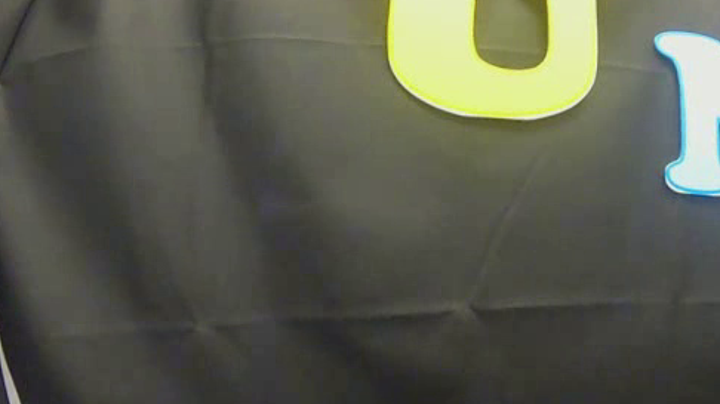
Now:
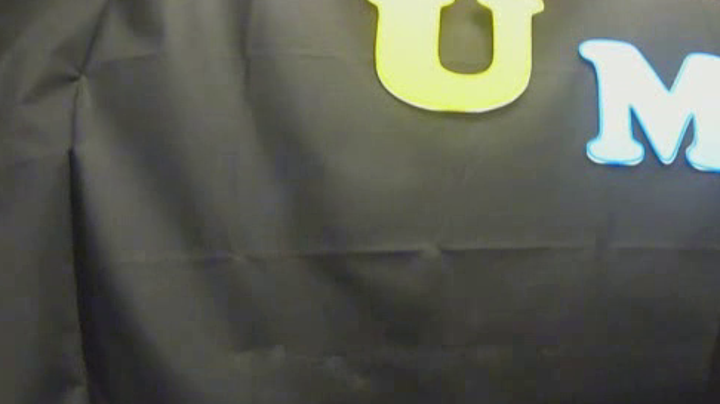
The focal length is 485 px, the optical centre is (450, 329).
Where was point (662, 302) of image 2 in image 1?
out of view
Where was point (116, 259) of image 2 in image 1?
[49, 331]
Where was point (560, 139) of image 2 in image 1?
[632, 160]
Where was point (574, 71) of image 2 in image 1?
[649, 71]
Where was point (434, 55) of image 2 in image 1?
[469, 41]
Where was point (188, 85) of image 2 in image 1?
[130, 88]
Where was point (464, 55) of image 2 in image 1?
[509, 42]
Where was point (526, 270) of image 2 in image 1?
[584, 335]
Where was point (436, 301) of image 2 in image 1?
[467, 377]
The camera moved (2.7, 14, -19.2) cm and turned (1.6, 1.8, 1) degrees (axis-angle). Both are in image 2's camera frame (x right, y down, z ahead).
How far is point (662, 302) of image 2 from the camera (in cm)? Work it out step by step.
In image 1: out of view, so can't triangulate
Depth by eye ≈ 86.2 cm
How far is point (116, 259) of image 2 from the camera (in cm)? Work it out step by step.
In image 1: (49, 331)
Lens distortion: too large to triangulate
Depth by eye ≈ 58.8 cm
